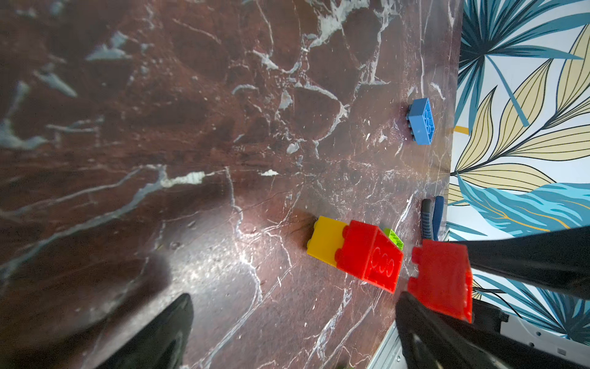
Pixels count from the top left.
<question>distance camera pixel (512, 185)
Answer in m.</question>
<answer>0.547</answer>
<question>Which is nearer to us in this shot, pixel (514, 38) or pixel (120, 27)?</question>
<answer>pixel (120, 27)</answer>
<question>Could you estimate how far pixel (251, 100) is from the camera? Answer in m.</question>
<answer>0.129</answer>
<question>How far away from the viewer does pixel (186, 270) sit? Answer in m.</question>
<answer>0.111</answer>
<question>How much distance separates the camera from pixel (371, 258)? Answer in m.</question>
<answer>0.131</answer>
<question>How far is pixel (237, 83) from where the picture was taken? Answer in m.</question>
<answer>0.121</answer>
